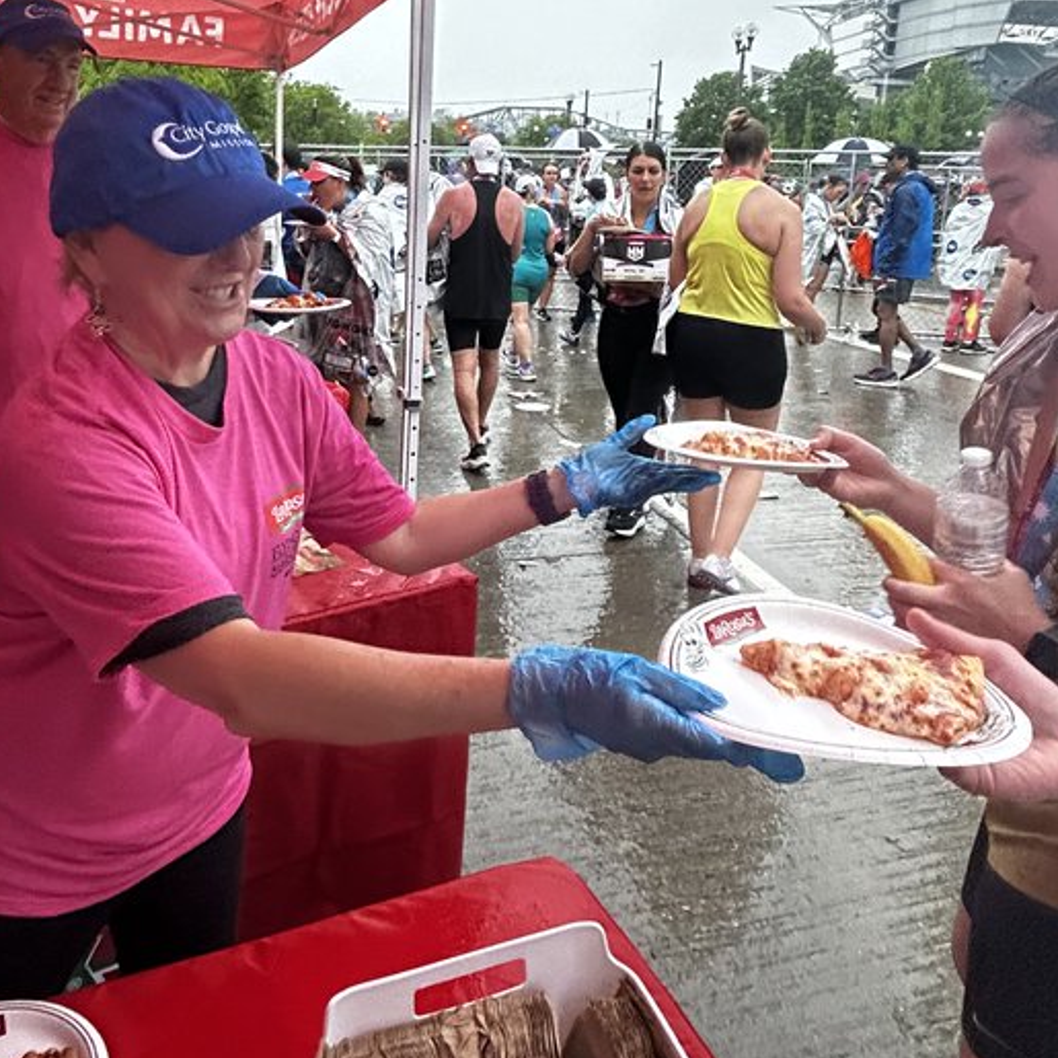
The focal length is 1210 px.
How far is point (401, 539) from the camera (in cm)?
174.1
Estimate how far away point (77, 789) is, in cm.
142.6
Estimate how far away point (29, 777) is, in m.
1.41
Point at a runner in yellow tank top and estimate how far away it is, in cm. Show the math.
Location: (734, 329)
Opposite edges: (715, 592), (748, 118)
Size in the image = sqrt((748 - 715)^2 + (592 - 118)^2) = 475 px
Real size: about 155.1 cm
Depth = focal length * real size / size in the image = 1210 * 155.1 / 475 = 395.1 cm
